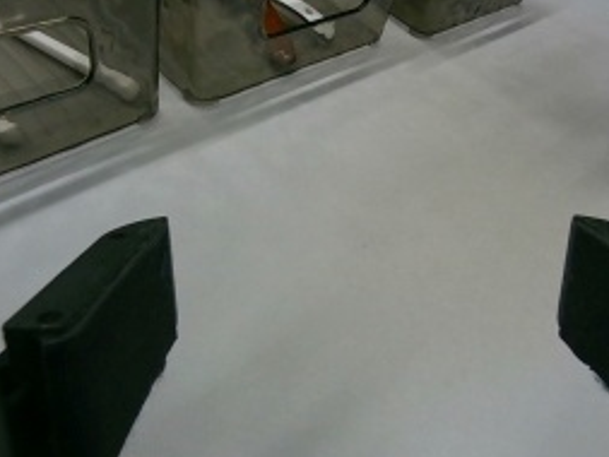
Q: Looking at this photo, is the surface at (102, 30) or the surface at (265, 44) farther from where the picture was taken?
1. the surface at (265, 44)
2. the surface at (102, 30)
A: 1.
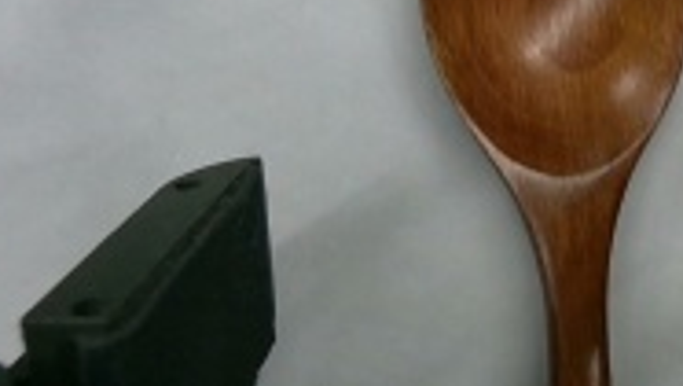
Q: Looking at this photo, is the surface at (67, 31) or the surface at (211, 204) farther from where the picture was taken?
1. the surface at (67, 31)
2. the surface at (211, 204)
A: 1.
